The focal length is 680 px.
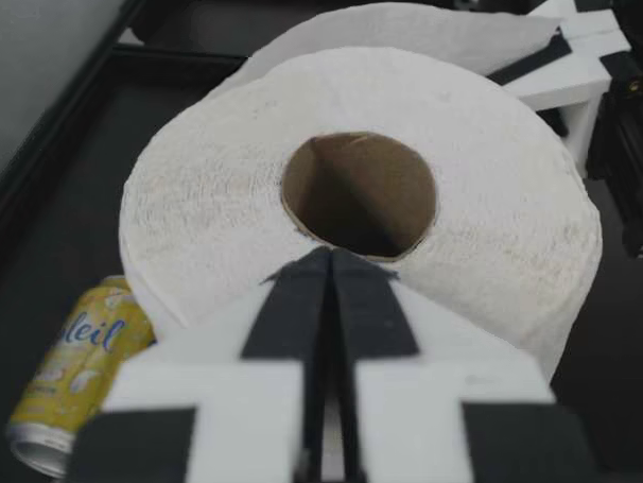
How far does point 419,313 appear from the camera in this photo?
0.270 ft

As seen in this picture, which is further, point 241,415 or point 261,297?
point 261,297

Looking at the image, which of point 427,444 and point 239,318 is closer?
point 427,444

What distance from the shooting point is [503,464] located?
56 mm

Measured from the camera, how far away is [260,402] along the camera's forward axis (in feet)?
0.208

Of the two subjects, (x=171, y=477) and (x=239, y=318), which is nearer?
(x=171, y=477)

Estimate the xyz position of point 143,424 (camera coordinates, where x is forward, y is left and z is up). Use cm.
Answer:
(6.1, 1.6, -1.6)

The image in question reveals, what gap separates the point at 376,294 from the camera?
8.9 cm

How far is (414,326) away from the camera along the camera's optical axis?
7.9 cm

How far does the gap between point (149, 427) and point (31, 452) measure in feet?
0.819

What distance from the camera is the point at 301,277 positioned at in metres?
0.097

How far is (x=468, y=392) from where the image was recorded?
0.212 feet

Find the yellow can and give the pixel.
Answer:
(79, 382)

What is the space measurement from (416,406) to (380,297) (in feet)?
0.085

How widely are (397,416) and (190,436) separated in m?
0.019

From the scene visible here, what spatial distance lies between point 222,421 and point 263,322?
2.1 centimetres

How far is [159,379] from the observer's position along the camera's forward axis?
0.067 meters

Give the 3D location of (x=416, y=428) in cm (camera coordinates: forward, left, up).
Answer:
(6.0, -0.8, -1.7)
